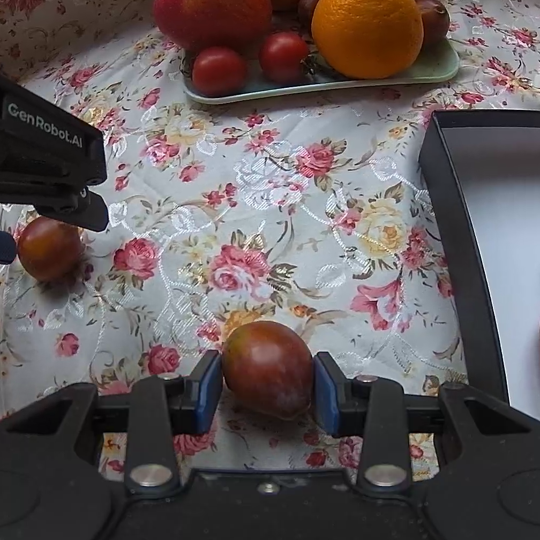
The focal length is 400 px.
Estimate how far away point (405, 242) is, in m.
0.186
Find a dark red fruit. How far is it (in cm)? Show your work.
Pixel: (267, 365)
Edge pixels: (267, 321), (267, 414)
Apparent size = 414 - 321 = 93 px
Real size ≈ 3.1 cm
Depth = focal length * real size / apparent size = 400 * 3.1 / 93 = 13.3 cm
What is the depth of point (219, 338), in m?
0.182
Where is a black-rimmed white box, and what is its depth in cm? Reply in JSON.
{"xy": [508, 178], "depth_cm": 19.3}
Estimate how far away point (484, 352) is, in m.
0.139
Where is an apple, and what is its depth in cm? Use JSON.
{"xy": [216, 2], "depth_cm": 19.7}
